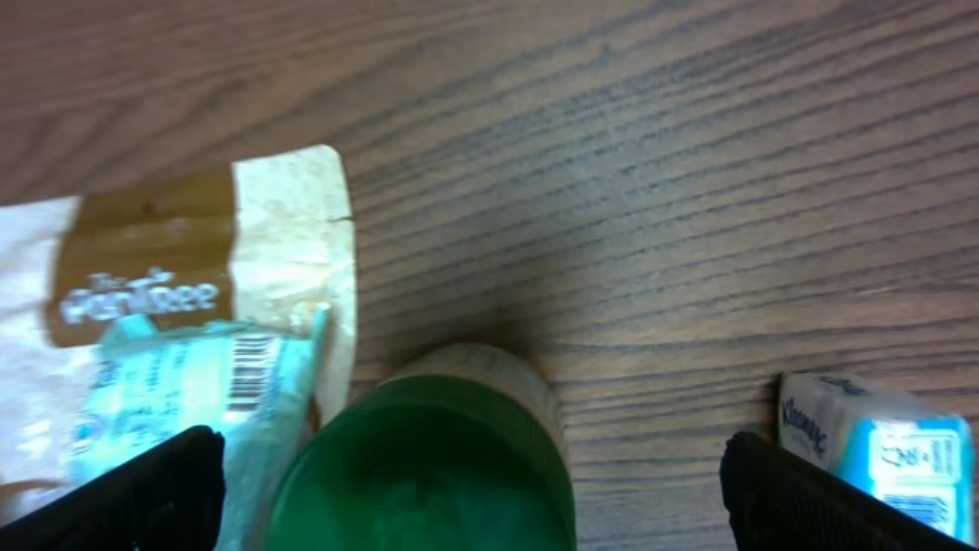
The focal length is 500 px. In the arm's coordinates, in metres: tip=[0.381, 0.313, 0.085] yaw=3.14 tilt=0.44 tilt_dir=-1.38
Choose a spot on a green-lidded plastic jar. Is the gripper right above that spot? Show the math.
Green-lidded plastic jar: at (430, 473)
Where the gripper would land: (486, 446)
Gap right in the image ≈ -0.011 m
Gap up in the image ≈ -0.005 m
Image right, in the arm's axes = (cos(yaw), sin(yaw)) = (cos(3.14), sin(3.14)) = (-1.000, 0.002)
Image up, in the arm's axes = (-sin(yaw), cos(yaw)) = (-0.002, -1.000)
Move = gap right × image right + gap up × image up = -0.011 × (-1.000, 0.002) + (-0.005) × (-0.002, -1.000) = (0.011, 0.005) m
Goal = tip + move = (0.381, 0.313) + (0.011, 0.005) = (0.392, 0.318) m
Distance to move = √(0.011² + 0.005²) = 0.012 m
Lined up (within 0.02 m)? 0.012 < 0.02, so yes
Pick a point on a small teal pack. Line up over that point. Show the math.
Small teal pack: at (861, 429)
Where the gripper would land: (486, 446)
Gap right in the image ≈ 0.092 m
Gap up in the image ≈ -0.004 m
Image right, in the arm's axes = (cos(yaw), sin(yaw)) = (cos(3.14), sin(3.14)) = (-1.000, 0.002)
Image up, in the arm's axes = (-sin(yaw), cos(yaw)) = (-0.002, -1.000)
Move = gap right × image right + gap up × image up = 0.092 × (-1.000, 0.002) + (-0.004) × (-0.002, -1.000) = (-0.092, 0.004) m
Goal = tip + move = (0.381, 0.313) + (-0.092, 0.004) = (0.289, 0.317) m
Distance to move = √((-0.092)² + 0.004²) = 0.092 m
Lined up before moving (within 0.02 m)? 0.092 ≥ 0.02, so no
